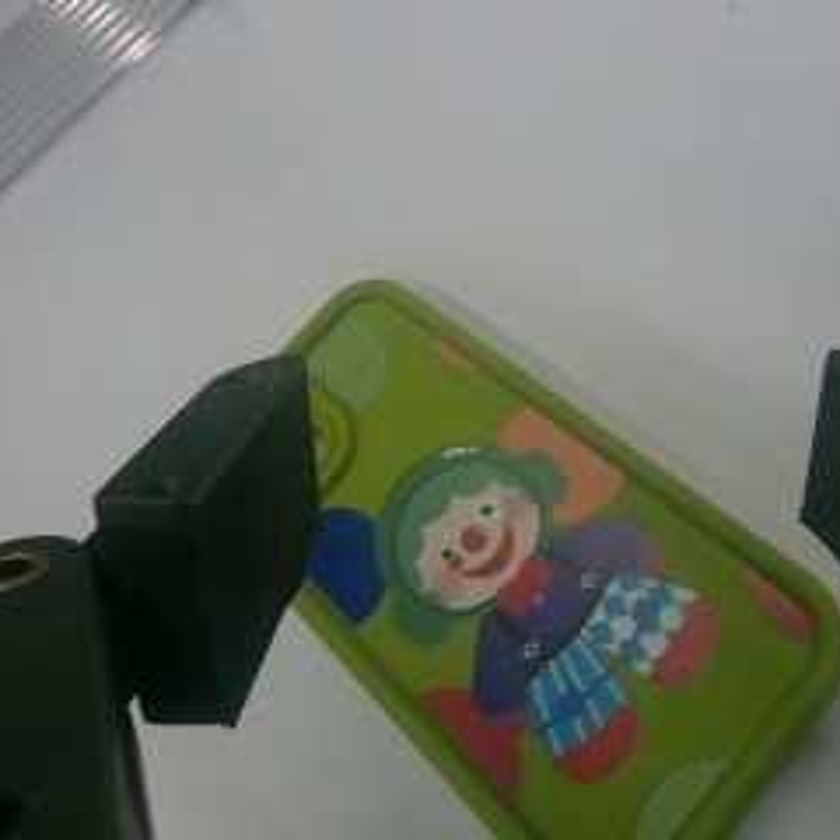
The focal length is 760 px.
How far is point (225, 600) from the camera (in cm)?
7.6
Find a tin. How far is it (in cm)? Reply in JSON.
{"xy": [565, 607], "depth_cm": 15.6}
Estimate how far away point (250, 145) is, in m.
0.26
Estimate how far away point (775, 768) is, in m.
0.14
